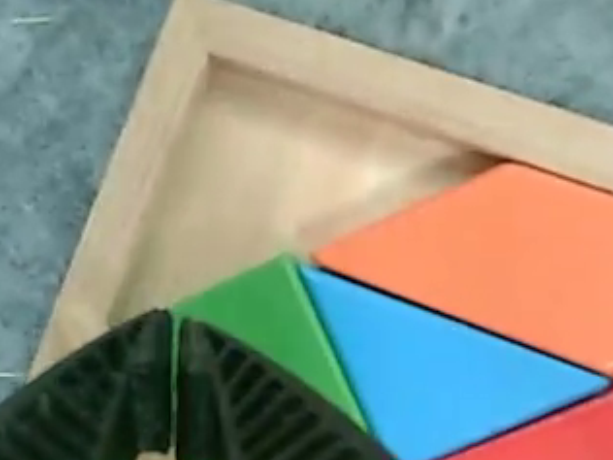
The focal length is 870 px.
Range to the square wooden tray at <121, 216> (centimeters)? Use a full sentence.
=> The distance between the lens and the square wooden tray at <121, 216> is 14.7 cm.
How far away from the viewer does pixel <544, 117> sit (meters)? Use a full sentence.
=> Relative to the camera, pixel <544, 117> sits at a depth of 0.138 m.
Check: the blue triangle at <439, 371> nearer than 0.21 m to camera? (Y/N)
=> Y
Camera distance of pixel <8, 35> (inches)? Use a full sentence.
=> From the viewpoint of this photo, pixel <8, 35> is 6.4 in away.
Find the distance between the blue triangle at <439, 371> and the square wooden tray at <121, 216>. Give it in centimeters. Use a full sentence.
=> The distance from the blue triangle at <439, 371> to the square wooden tray at <121, 216> is 5.8 cm.
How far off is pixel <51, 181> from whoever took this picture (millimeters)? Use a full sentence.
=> The distance from the camera to pixel <51, 181> is 159 mm.
